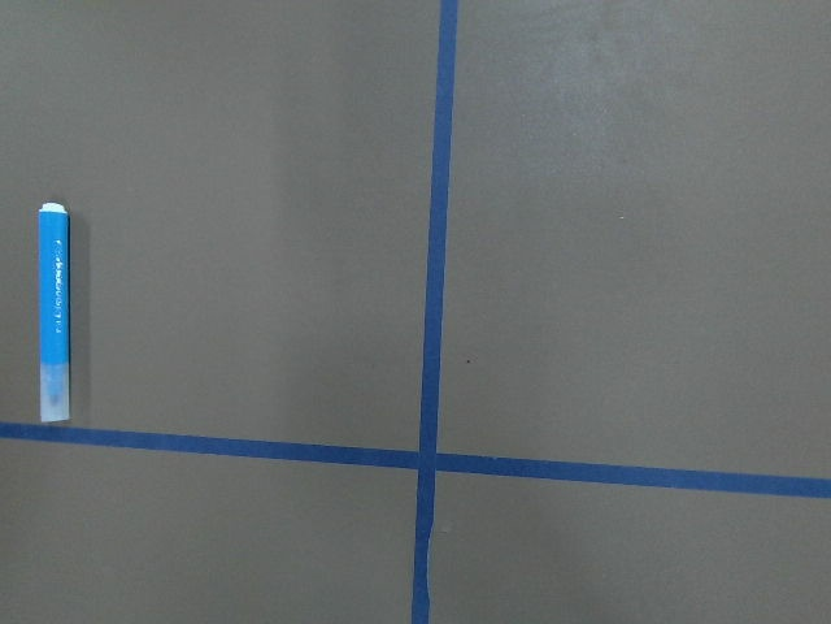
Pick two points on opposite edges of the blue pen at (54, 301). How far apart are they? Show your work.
Real size ≈ 13.4 cm
Edge pixels: (54, 203), (54, 421)
Size in the image = 421 - 203 = 218 px
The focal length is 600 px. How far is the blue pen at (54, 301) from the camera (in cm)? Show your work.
Distance from the camera = focal length · real size / size in the image = 600 · 13.4 / 218 = 36.9 cm
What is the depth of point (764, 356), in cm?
31.4
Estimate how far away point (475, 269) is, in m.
0.338
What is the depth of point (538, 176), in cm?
33.4
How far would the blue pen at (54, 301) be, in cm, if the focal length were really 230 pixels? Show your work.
Distance from the camera = focal length · real size / size in the image = 230 · 13.4 / 218 = 14.1 cm
